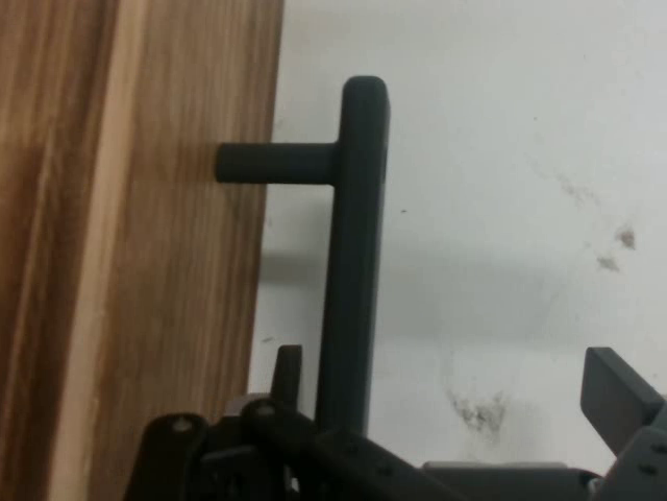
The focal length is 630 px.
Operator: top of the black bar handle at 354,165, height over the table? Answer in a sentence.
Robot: Its top is 0.073 m up.
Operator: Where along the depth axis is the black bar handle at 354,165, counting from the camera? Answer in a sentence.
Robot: The camera is 0.196 m from the black bar handle at 354,165.
